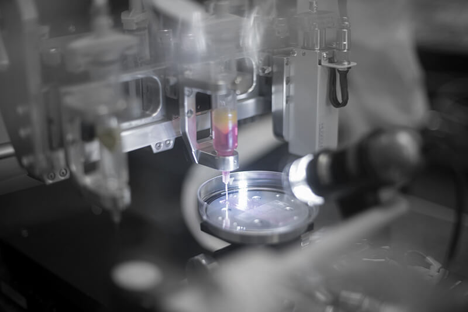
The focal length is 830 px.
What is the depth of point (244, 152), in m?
0.730
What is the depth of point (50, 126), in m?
0.569
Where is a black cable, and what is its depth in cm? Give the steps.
Pixel: (341, 87)
Edges: (338, 70), (339, 107)
Size in the image = sqrt((339 - 338)^2 + (107 - 70)^2) = 37 px
Actual size: about 3.1 cm
Depth = focal length * actual size / size in the image = 830 * 3.1 / 37 = 69.5 cm
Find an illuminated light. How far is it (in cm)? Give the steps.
Pixel: (302, 182)
Edges: (296, 160), (309, 205)
Size in the image = sqrt((309 - 296)^2 + (205 - 160)^2) = 47 px
Actual size: about 3.3 cm
Depth = focal length * actual size / size in the image = 830 * 3.3 / 47 = 58.3 cm
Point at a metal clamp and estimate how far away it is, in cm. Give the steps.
Pixel: (206, 145)
Edges: (182, 87), (220, 170)
Size in the image = sqrt((220 - 182)^2 + (170 - 87)^2) = 91 px
Actual size: about 6.9 cm
Depth = focal length * actual size / size in the image = 830 * 6.9 / 91 = 62.9 cm
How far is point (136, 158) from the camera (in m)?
0.717
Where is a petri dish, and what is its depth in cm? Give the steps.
Pixel: (253, 208)
Edges: (198, 200), (314, 218)
Size in the image = sqrt((314 - 198)^2 + (218 - 200)^2) = 117 px
Actual size: about 9.0 cm
Depth = focal length * actual size / size in the image = 830 * 9.0 / 117 = 63.8 cm
